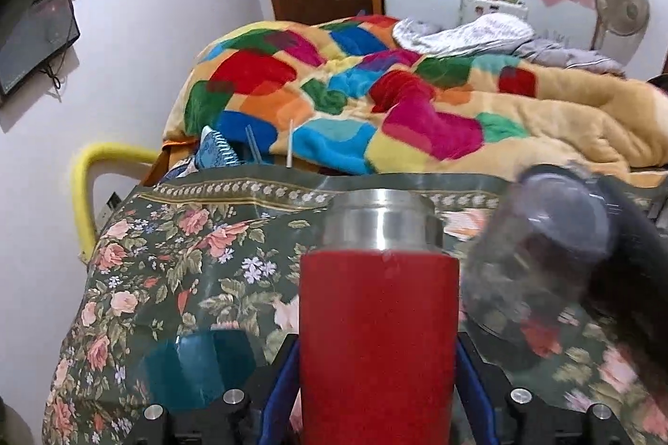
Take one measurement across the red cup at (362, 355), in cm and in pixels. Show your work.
Physical span ≈ 5.5 cm
Opposite edges: (299, 355), (455, 355)
Apparent span = 455 − 299 = 156 px
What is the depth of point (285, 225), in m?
0.224
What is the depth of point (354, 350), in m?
0.087
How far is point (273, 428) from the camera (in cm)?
7.1
